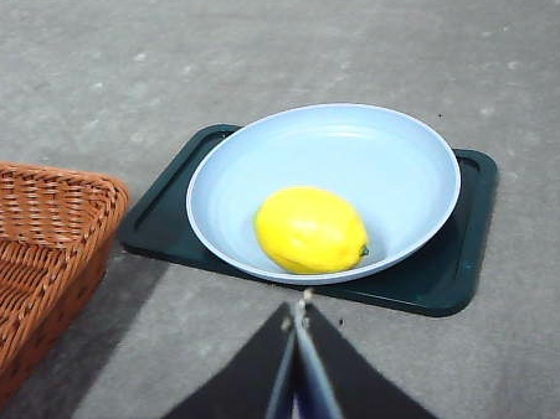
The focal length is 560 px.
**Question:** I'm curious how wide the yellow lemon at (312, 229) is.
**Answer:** 7.0 cm.

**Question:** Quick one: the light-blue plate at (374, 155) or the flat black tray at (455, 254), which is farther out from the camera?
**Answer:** The light-blue plate.

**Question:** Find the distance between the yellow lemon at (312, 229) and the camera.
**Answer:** 33.7 cm.

